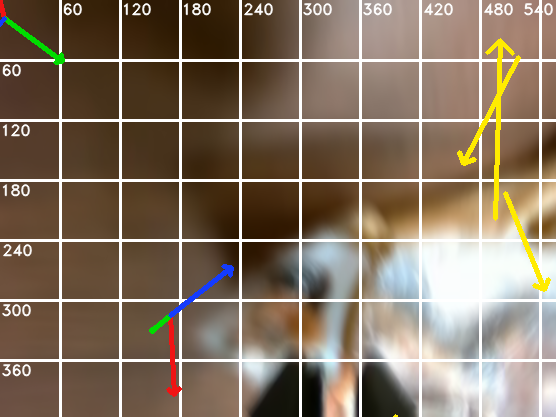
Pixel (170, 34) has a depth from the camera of 12 cm.
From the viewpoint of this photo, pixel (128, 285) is 16 cm away.
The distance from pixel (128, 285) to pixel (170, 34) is 8 cm.
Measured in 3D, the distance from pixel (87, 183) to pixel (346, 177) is 8 cm.
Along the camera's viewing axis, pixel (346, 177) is 14 cm out.
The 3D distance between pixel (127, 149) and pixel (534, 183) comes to 13 cm.
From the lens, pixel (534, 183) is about 14 cm away.
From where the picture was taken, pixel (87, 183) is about 14 cm away.
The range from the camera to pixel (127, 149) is 14 cm.
